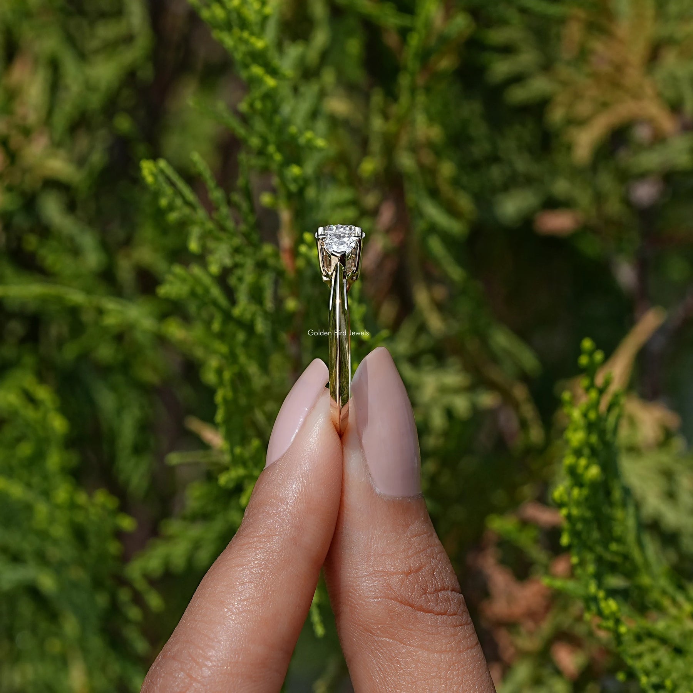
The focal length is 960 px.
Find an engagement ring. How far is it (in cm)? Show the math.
Pixel: (340, 282)
Edges: (338, 224), (340, 434)
Span in the image = √((340 − 338)² + (434 − 224)²) = 210 px
Actual span ≈ 2.4 cm
Distance from the camera = focal length × actual span / span in the image = 960 × 2.4 / 210 = 11.0 cm
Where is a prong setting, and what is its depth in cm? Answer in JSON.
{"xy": [339, 250], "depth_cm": 11.0}
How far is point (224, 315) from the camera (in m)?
0.128
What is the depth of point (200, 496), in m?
0.137
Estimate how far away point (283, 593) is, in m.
0.107
